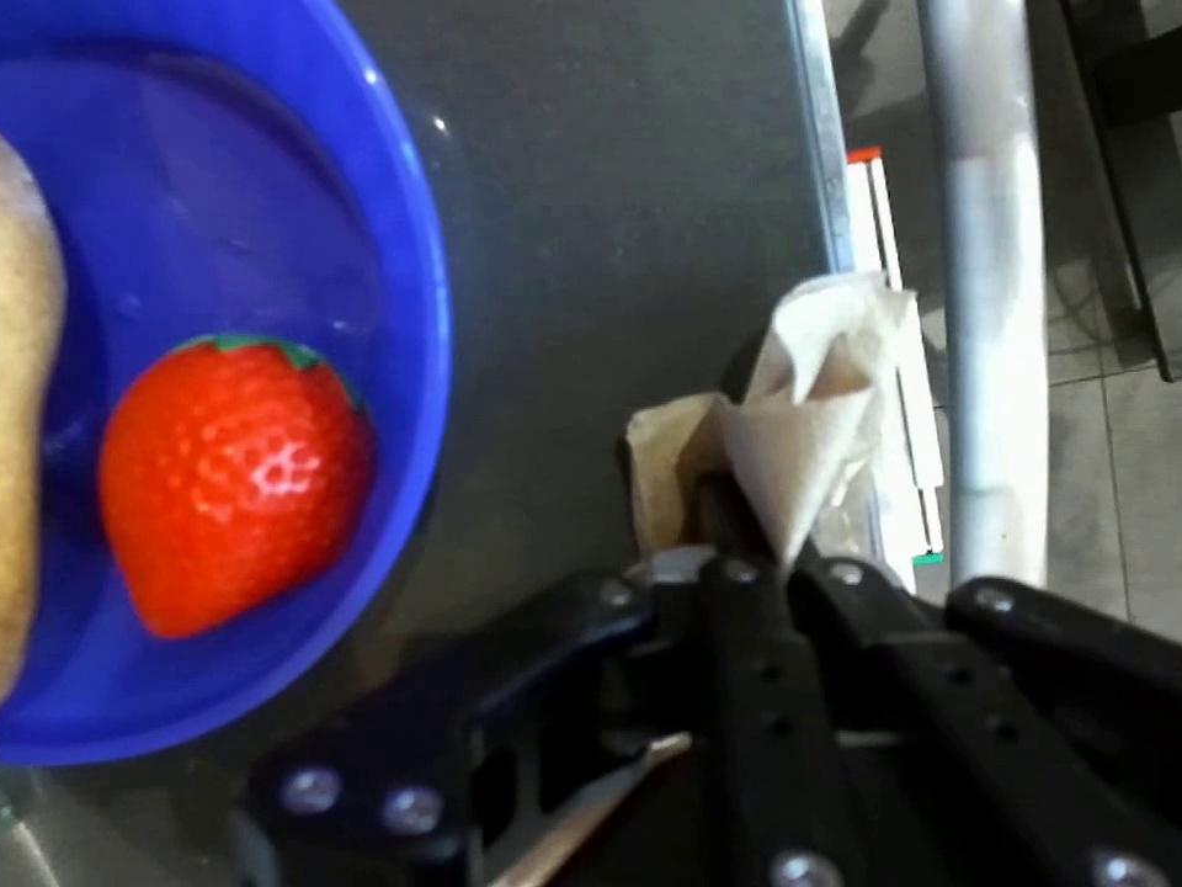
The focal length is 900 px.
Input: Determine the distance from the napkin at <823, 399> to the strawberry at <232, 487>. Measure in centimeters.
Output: 9.0 cm.
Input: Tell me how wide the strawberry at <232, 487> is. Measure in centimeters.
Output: 4.2 cm.
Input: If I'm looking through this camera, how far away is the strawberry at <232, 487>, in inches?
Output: 5.3 in.
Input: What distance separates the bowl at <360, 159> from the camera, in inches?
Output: 5.9 in.
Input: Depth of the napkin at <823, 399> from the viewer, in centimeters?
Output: 13.7 cm.
